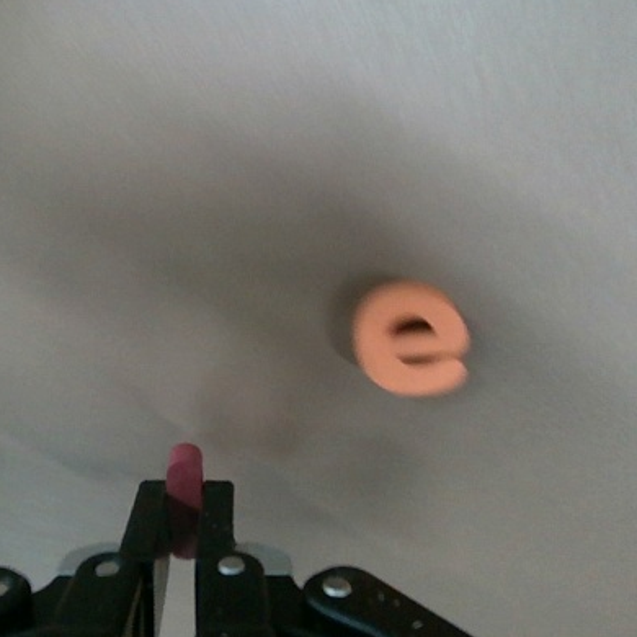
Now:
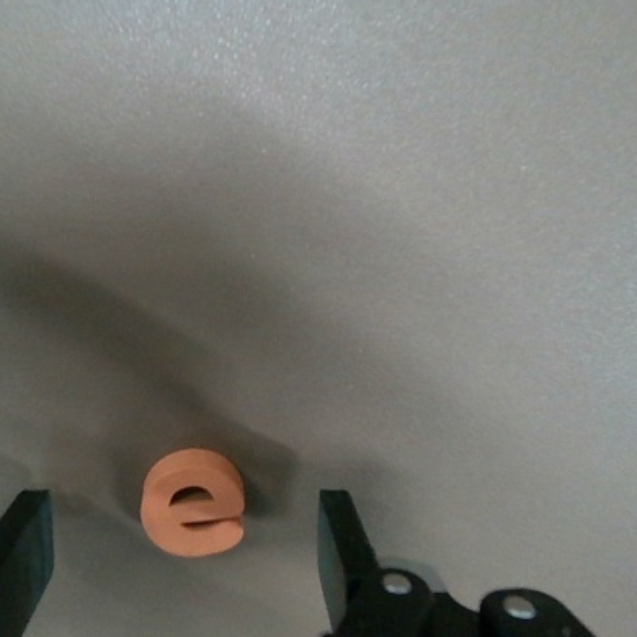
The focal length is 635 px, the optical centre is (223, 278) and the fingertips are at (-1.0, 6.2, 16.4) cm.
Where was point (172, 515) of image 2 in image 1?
[390, 350]
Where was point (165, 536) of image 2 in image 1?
[385, 374]
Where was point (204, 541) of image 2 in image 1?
[428, 380]
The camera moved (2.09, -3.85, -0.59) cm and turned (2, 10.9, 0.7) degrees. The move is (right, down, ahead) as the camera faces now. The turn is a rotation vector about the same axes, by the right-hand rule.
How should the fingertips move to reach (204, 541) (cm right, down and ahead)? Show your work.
Match in image 1: (428, 380)
Lens distortion: small
With the camera's turn undone = (428, 380) rotated by (-2, -10.9, -0.7) degrees = (303, 396)
Parallax in y = 396 - 541 = -145 px
Pixels from centre = 396 - 278 = 118 px
Depth = (focal length × move down - pixels from centre × move ahead) / parallax = (635 × (-3.85) - 118 × (-0.59)) / (-145) = (-2444.75 - (-69.62)) / (-145) = -2375.13 / (-145) = 16.4 cm
Right of the camera = (x - centre x) × depth / focal length = (204 - 223) × 16.4 / 635 = -0.5 cm
Down from the camera = (y - centre y) × depth / focal length = (541 - 278) × 16.4 / 635 = 6.8 cm
Offset = (right, down, depth) - fingertips = (-0.5, 6.8, 16.4) - (-1.0, 6.2, 16.4) = (0.5, 0.6, 0.0) cm
Between the fingers? yes
